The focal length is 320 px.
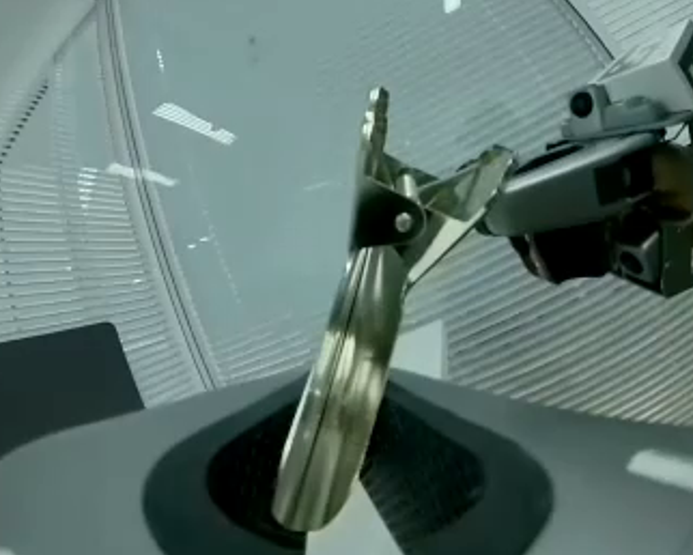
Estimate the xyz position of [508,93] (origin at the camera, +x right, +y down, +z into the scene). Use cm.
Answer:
(35.5, -38.4, 58.0)

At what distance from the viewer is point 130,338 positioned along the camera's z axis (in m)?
0.812

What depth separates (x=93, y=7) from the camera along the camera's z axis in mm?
901

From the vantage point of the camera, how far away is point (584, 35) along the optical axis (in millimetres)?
497

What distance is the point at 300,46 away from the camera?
0.724 metres

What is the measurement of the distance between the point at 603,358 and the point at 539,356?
5.51 inches

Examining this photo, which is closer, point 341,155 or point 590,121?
point 590,121

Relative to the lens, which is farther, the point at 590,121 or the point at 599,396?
the point at 599,396

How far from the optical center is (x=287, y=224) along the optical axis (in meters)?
0.796

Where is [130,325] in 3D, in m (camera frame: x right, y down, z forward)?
(-0.601, 0.154, 0.825)

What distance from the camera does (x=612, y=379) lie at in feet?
1.886

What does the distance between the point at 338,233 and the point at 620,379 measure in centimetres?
70.4

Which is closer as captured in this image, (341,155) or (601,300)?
(601,300)

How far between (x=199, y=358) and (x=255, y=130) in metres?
0.673

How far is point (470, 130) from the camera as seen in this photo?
619 millimetres

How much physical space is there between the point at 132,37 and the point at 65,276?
1.004m

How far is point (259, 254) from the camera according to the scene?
83.7cm

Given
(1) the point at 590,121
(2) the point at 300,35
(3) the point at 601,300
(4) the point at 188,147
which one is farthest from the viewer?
(4) the point at 188,147

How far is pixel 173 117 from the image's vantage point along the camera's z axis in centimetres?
89.5

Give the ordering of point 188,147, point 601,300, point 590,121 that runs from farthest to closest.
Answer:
point 188,147
point 601,300
point 590,121

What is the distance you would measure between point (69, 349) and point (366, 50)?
937 mm

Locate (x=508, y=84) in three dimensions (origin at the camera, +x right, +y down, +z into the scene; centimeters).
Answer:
(35.7, -40.5, 57.7)

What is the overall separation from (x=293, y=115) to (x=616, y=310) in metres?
0.872
